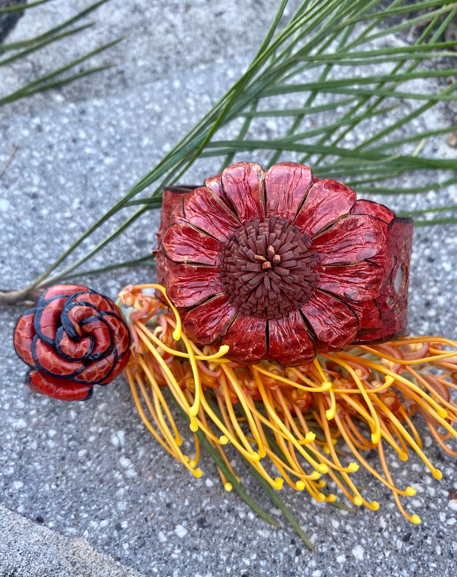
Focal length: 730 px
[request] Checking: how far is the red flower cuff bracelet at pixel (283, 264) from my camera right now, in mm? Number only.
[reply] 191
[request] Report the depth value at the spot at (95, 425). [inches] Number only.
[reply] 9.6
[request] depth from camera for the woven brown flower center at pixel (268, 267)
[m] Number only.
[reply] 0.190
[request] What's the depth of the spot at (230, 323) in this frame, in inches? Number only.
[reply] 7.9
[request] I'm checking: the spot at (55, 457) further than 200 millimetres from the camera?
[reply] Yes
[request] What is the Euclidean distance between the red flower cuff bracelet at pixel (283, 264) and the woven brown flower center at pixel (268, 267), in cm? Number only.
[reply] 0.4
